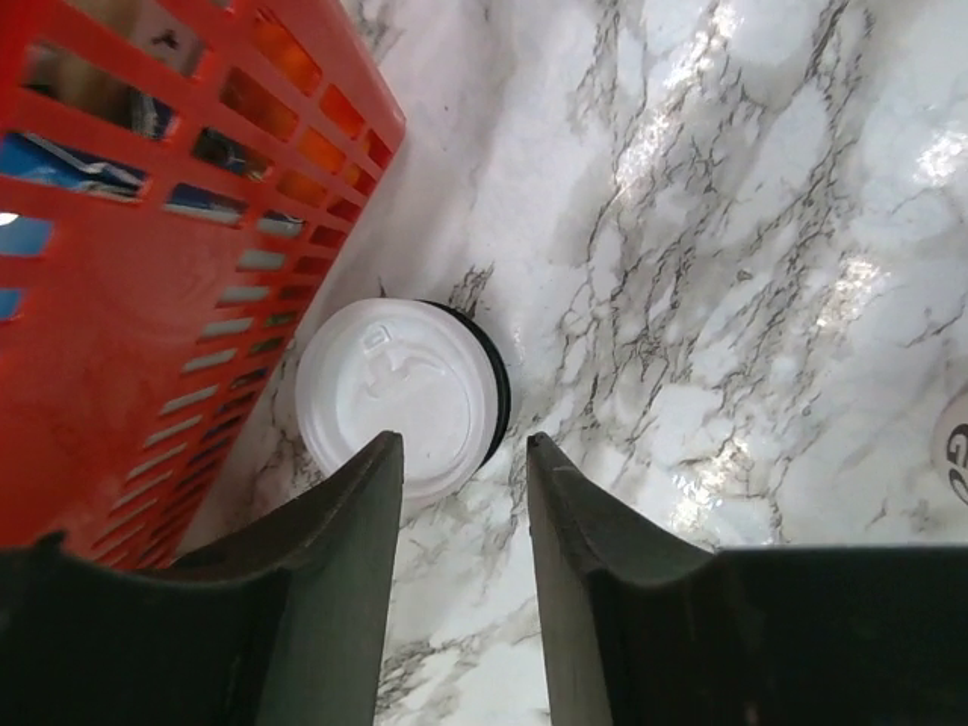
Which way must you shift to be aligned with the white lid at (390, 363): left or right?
left
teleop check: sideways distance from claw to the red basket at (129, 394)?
10.3 cm to the left
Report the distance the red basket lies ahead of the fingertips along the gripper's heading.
2.9 cm
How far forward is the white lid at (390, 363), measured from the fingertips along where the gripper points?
9.3 cm
